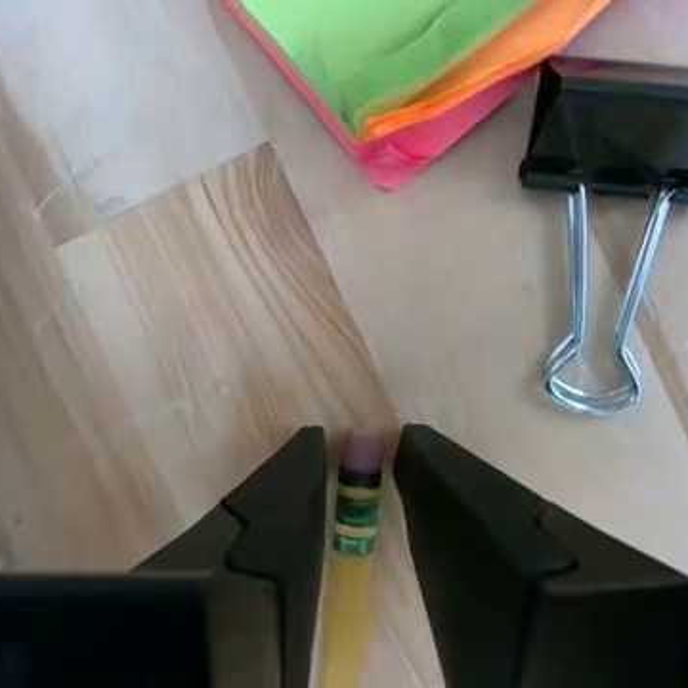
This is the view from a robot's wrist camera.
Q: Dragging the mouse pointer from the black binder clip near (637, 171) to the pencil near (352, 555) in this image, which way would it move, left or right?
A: Left.
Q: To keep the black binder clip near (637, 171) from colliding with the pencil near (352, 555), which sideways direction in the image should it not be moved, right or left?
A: Left.
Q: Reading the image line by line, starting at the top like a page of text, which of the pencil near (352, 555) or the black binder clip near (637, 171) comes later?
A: The pencil.
